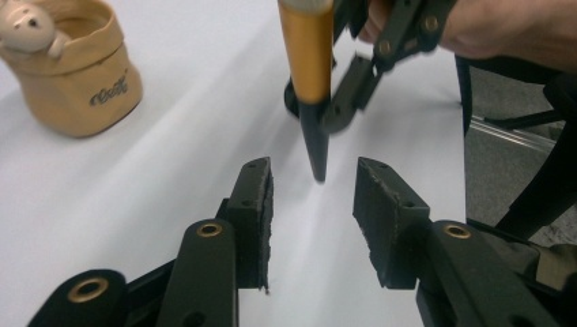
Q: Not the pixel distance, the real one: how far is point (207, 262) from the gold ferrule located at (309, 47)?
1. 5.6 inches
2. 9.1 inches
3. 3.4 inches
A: 3.
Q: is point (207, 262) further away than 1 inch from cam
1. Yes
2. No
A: 1.
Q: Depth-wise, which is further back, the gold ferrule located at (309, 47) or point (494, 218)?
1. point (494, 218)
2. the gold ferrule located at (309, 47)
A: 1.
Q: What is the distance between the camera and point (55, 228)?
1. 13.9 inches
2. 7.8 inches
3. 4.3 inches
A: 2.
